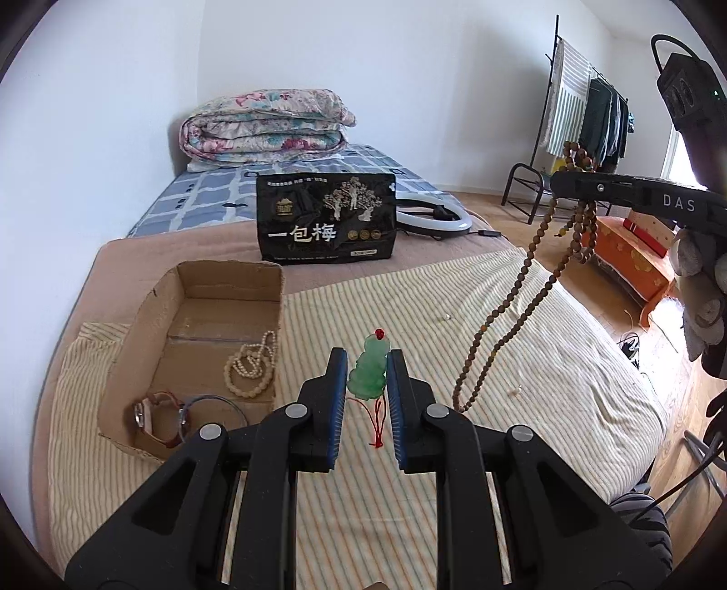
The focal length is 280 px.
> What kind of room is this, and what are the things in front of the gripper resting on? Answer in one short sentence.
It is a bedroom, and the things are resting on a bed with a striped cover.
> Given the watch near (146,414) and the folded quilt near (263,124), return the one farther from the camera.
the folded quilt
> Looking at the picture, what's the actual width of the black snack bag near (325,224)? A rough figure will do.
6 inches
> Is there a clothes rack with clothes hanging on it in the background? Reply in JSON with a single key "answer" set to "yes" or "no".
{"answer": "yes"}
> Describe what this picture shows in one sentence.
A black gripper holds a green carved pendant over a bed, with a cardboard box of jewelry, a black bag and a folded floral quilt nearby, while a second gripper on the right holds a string of brown beads.
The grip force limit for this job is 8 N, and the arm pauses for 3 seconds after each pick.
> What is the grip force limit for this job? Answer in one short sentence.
The grip force limit is 8 N.
